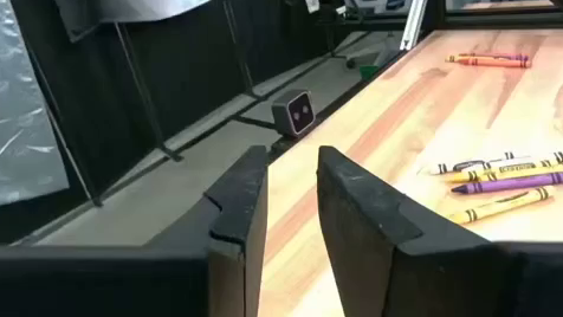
Question: How much should the hand move in the plane perpendicular to the gripper's axis to point right at the purple crayon at [555, 178]?
A: 0.233 m to the right, then 0.115 m down
B: 0.233 m to the right, then 0.115 m up
C: 0.233 m to the left, then 0.115 m up
D: 0.233 m to the left, then 0.115 m down
Answer: A

Question: How far away from the viewer does the purple crayon at [555, 178] sit?
A: 0.319 m
B: 0.156 m
Answer: A

